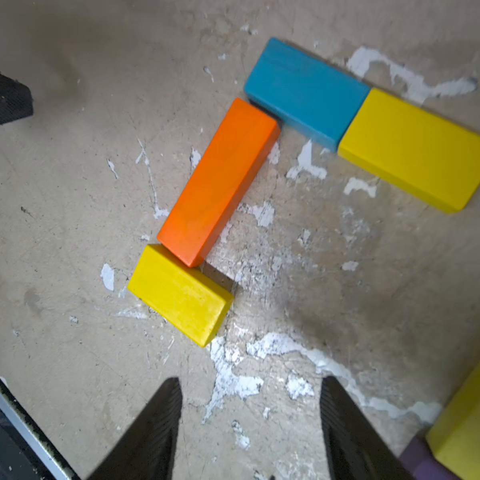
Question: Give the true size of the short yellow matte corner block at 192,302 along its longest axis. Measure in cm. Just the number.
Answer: 6.1

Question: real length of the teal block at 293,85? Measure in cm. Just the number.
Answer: 5.9

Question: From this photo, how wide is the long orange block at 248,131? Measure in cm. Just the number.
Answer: 3.1

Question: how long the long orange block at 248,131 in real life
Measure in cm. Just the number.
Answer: 8.9

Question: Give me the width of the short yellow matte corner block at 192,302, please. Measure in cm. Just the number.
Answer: 3.2

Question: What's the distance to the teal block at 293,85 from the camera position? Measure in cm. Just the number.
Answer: 14.0

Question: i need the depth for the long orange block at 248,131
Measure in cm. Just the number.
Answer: 14.7

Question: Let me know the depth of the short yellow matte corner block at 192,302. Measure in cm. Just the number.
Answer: 15.3

